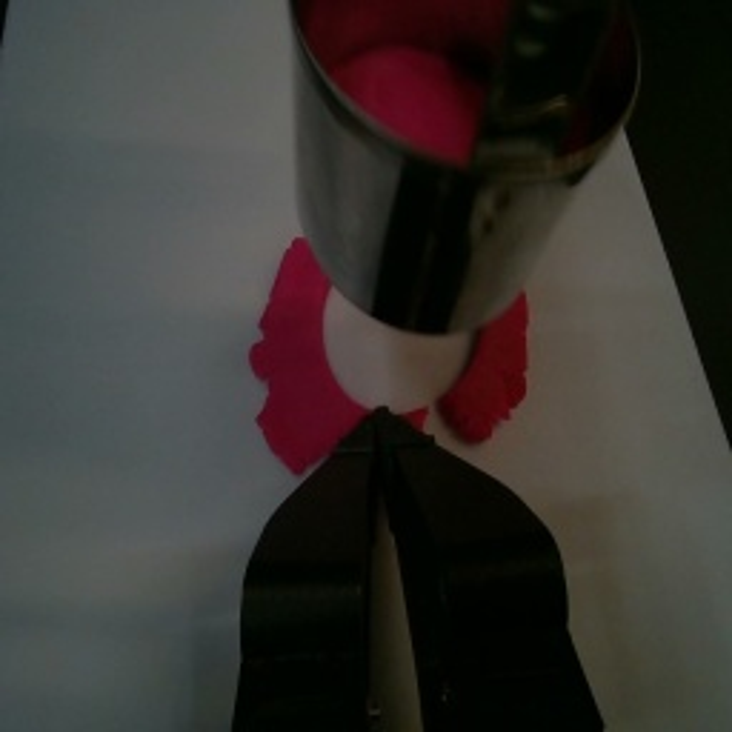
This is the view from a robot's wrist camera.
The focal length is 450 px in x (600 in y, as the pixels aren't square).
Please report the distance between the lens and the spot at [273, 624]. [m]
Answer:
0.070
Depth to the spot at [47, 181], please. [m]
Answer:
0.153
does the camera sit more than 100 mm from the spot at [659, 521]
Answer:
Yes.
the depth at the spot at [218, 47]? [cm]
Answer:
17.4
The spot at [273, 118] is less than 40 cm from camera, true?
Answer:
Yes.
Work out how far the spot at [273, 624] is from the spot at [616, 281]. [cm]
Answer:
15.3
